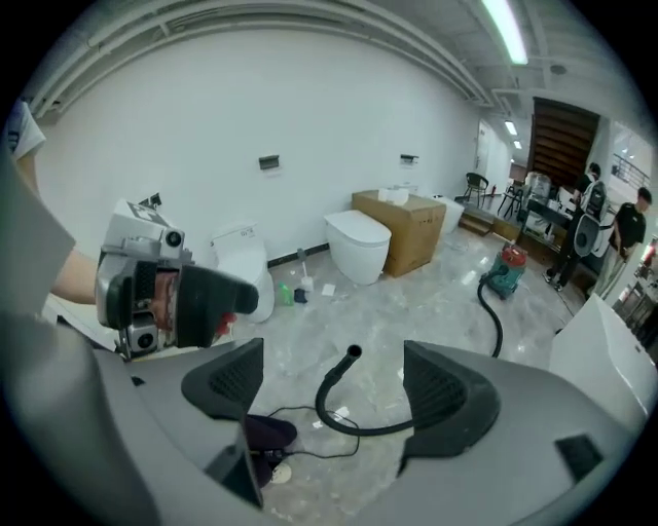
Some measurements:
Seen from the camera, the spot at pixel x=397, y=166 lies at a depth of 179 centimeters.
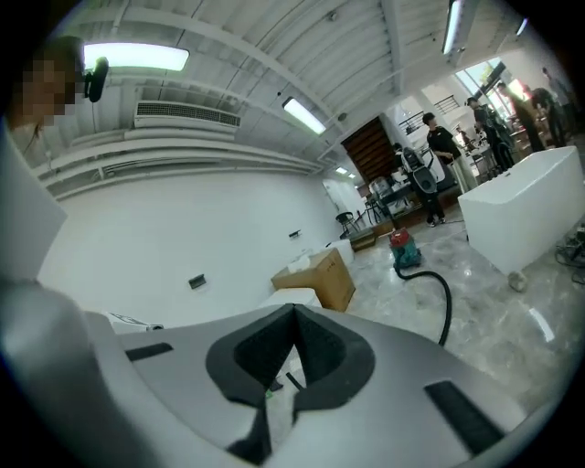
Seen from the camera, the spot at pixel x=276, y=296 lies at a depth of 153 centimeters.
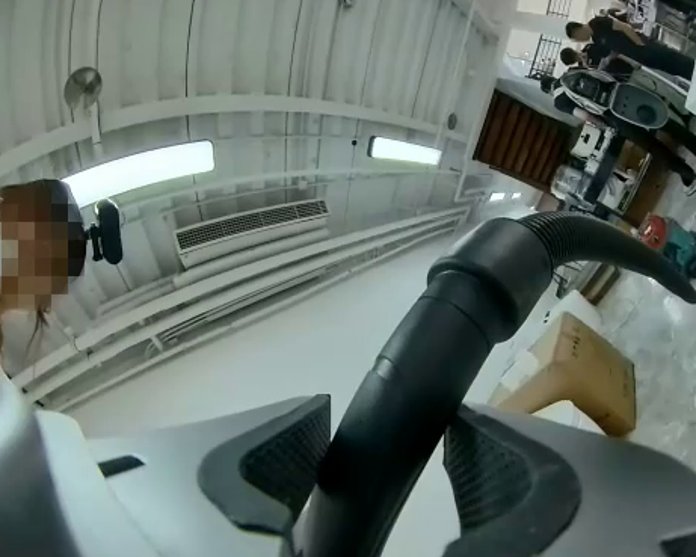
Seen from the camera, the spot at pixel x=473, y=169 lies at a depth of 352 centimeters.
